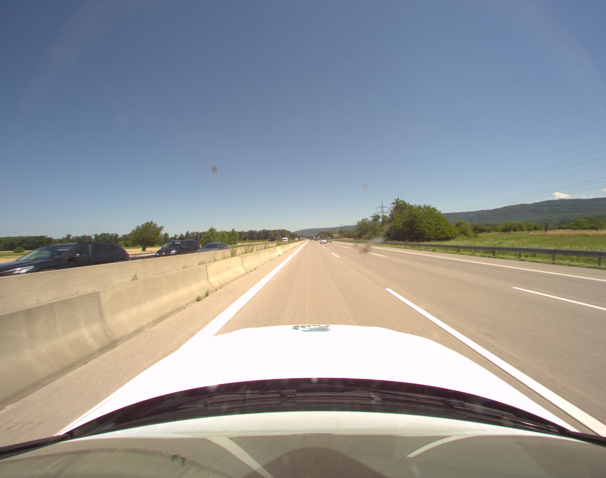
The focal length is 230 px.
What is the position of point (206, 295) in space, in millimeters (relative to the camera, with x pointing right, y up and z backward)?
(-2614, -1521, -6405)

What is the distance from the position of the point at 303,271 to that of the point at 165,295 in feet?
21.8

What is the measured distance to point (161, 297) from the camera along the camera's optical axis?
4.81 meters

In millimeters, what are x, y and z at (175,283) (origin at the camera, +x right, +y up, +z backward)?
(-2895, -984, -5377)

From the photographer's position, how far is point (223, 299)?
235 inches

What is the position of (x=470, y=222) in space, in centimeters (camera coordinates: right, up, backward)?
(4768, 478, -6524)

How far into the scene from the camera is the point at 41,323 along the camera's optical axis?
2.77m

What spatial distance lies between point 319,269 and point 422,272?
15.0 ft

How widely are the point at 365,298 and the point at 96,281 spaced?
21.7 feet

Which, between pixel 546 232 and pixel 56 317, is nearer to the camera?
pixel 56 317

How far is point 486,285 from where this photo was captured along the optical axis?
6.88m

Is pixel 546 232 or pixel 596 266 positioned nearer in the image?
pixel 596 266

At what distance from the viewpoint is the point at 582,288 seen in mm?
6309

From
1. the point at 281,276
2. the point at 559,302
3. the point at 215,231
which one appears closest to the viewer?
the point at 559,302

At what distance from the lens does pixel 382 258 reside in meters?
17.1

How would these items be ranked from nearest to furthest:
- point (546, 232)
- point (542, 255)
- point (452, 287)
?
1. point (452, 287)
2. point (542, 255)
3. point (546, 232)

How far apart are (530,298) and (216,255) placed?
12.9m

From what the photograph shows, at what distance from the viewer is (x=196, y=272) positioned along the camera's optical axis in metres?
6.41

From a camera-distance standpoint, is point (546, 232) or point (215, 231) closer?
point (215, 231)

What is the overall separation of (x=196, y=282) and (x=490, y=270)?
1155 centimetres

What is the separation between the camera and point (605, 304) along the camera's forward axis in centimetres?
489

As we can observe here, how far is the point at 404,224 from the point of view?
5341 centimetres

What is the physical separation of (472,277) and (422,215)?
48.4 meters
